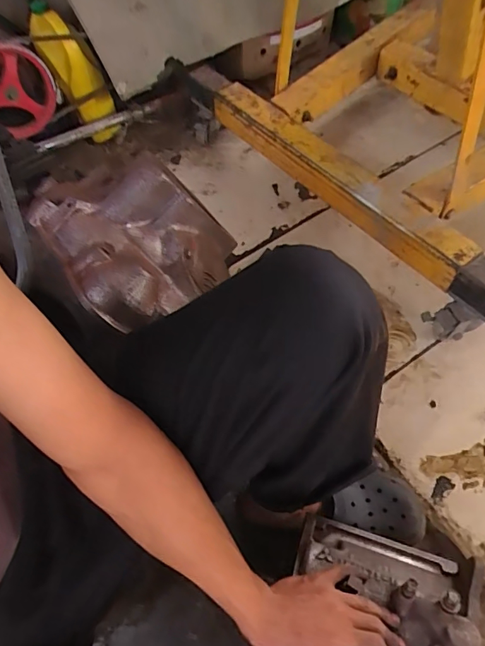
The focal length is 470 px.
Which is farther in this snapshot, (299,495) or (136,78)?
(136,78)

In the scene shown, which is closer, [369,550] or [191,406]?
[191,406]

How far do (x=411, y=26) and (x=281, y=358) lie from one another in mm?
1268

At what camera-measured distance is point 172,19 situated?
110.7 cm

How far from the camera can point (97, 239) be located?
0.63 meters

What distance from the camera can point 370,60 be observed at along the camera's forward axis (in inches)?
47.66

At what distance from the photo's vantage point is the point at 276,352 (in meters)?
0.33

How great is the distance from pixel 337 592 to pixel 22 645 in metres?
0.30

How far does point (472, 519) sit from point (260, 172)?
2.893 ft

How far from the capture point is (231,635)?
0.66 meters

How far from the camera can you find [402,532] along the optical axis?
25.34 inches

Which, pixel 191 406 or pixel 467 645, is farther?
pixel 467 645

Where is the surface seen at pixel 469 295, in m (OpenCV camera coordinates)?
(0.388, -0.046, 0.798)

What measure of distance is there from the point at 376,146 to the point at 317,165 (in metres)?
0.40

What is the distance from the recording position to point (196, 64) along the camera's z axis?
113.4 centimetres

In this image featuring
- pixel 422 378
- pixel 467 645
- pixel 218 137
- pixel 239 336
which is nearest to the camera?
pixel 239 336

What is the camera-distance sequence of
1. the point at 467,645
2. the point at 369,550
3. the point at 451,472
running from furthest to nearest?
the point at 451,472, the point at 369,550, the point at 467,645

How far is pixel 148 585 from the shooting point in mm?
699

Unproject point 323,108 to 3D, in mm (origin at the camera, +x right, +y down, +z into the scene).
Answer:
(191, -510, 1118)

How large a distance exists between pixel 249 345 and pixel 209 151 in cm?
105.9

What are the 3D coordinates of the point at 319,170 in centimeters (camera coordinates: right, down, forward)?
(15.7, -31.0, 95.2)

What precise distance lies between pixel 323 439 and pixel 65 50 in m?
1.07

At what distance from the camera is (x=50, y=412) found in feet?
0.99
